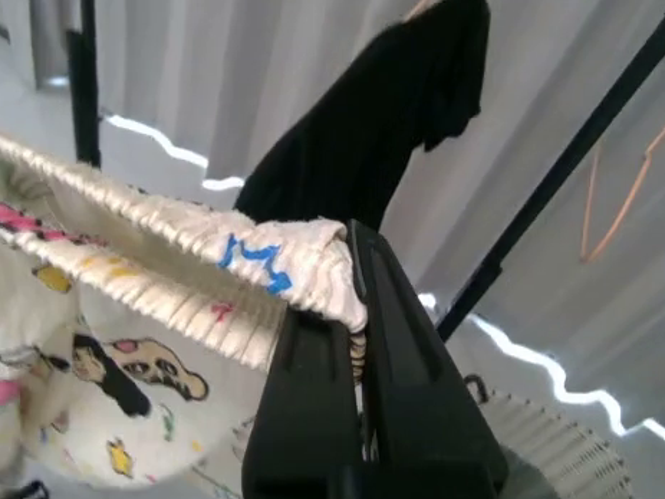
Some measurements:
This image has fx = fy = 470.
range to the surface at column 517, row 286 ... 1.5 metres.
range to the surface at column 111, row 160 ... 1.6 metres.
range to the surface at column 628, row 345 ... 1.4 metres.
